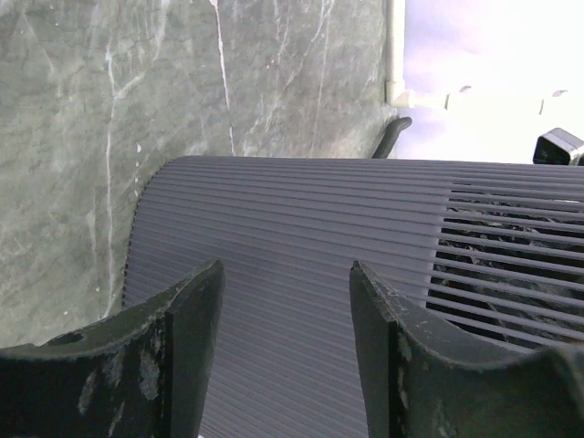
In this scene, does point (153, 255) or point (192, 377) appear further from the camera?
point (153, 255)

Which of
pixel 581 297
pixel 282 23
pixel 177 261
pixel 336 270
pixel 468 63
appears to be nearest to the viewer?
pixel 581 297

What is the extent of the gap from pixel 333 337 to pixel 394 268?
0.045 meters

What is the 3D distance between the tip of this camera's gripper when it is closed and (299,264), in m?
0.058

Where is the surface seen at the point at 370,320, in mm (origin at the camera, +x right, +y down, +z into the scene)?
(22, 28, 107)

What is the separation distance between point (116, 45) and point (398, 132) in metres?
0.620

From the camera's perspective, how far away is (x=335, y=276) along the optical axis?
0.650ft

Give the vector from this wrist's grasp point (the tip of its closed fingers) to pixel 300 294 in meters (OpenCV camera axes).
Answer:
(0.007, 0.020, 0.054)

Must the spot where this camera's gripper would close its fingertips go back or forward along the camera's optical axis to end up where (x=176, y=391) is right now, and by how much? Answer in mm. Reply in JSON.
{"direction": "back", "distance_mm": 53}

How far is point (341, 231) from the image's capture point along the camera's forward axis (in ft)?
0.663

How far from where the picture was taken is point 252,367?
211 millimetres

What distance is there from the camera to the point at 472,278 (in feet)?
0.570

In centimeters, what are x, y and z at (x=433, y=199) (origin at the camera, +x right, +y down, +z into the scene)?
(7.0, -1.0, 19.2)

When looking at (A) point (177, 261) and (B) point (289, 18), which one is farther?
(B) point (289, 18)

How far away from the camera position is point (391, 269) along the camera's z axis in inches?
7.38

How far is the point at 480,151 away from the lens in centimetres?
85.4

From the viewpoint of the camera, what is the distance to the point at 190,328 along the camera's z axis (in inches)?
4.25

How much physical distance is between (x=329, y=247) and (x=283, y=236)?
28 mm

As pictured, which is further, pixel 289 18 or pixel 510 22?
pixel 510 22

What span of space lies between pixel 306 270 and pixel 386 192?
0.191 feet

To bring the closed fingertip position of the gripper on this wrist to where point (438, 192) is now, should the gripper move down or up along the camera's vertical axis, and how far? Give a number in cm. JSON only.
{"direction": "up", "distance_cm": 3.2}

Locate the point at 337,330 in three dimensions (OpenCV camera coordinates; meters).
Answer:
(0.022, 0.055, 0.192)

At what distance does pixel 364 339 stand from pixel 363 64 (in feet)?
1.892

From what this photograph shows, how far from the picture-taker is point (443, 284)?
18.1 centimetres

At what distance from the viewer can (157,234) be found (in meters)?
0.257

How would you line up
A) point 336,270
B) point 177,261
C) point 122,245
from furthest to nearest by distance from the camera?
point 122,245
point 177,261
point 336,270

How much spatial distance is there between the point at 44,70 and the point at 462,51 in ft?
2.643
